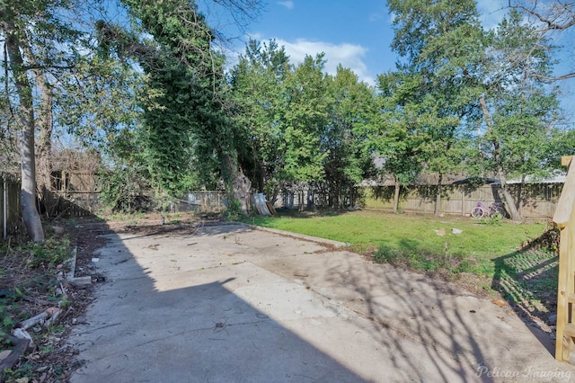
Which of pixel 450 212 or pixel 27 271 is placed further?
pixel 450 212

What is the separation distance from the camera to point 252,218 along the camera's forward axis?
13.4 m

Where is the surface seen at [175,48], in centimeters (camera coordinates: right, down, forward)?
(-367, -470, 994)

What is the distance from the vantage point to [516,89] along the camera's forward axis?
857 centimetres

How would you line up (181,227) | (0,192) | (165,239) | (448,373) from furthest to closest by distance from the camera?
(181,227) > (165,239) > (0,192) > (448,373)

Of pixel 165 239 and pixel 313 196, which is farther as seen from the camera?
pixel 313 196

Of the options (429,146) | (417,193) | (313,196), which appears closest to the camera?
(429,146)

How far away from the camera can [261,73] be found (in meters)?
14.6

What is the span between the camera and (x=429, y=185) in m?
17.5

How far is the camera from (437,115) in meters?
15.0

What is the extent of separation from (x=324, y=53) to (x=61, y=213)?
46.7 feet

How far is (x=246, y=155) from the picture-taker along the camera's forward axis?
51.6 feet

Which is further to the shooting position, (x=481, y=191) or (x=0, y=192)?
(x=481, y=191)

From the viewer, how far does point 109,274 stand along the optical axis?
200 inches

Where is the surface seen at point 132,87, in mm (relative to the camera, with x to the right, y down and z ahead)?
(-3027, -2027, 5914)

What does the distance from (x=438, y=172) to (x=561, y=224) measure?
45.4ft

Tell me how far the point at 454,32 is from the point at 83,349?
1631 cm

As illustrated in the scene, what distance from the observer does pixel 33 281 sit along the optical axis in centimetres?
402

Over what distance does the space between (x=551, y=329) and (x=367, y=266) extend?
2.73 meters

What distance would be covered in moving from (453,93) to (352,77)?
6524 millimetres

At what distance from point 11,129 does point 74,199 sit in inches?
315

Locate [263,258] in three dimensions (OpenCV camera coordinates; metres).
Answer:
(-0.48, 1.36, 6.16)

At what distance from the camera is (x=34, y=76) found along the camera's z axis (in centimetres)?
611
